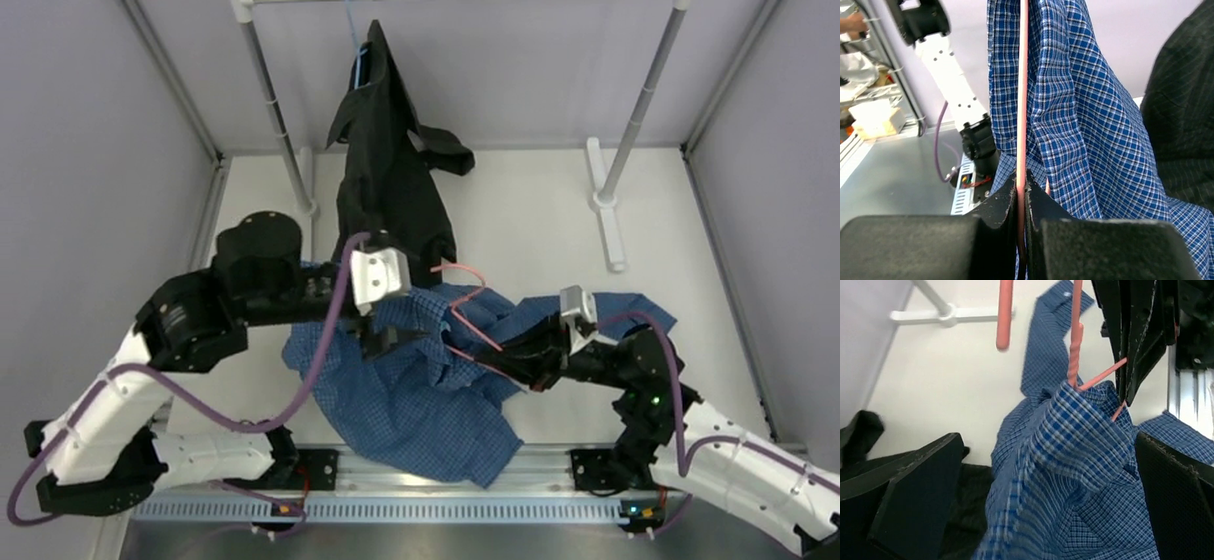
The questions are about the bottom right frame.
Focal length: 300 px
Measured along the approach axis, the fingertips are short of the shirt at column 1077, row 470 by 1cm.
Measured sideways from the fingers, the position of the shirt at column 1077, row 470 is 2cm right.
